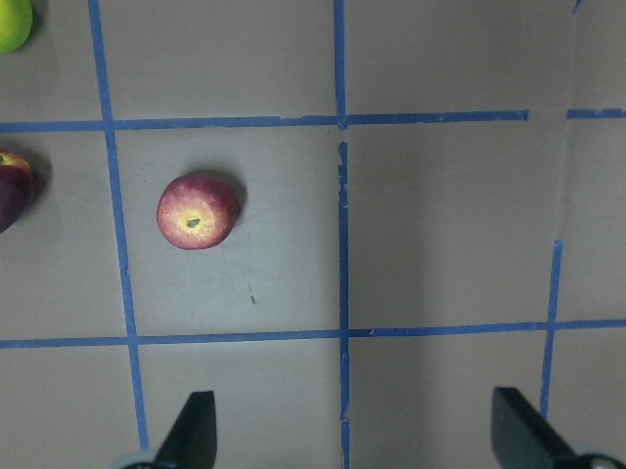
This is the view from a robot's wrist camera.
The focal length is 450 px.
best vertical move in the frame to get closer to the red speckled apple at <199, 209>: up
Best lateral move for the gripper to line up with the red speckled apple at <199, 209>: left.
Left/right direction to push the red speckled apple at <199, 209> to the dark maroon apple at <16, 175>: left.
